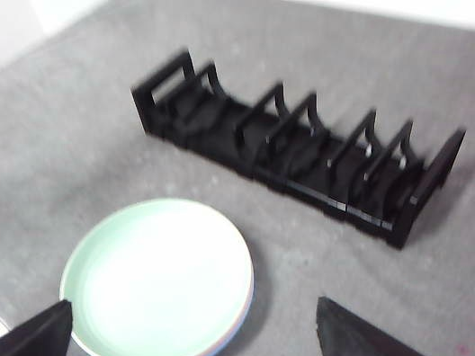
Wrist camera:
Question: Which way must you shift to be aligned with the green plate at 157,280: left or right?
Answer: left

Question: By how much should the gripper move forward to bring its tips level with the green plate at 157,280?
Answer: 29.0 centimeters

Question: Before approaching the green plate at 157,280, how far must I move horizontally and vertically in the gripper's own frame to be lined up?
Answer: left 4.1 centimeters / down 16.0 centimeters

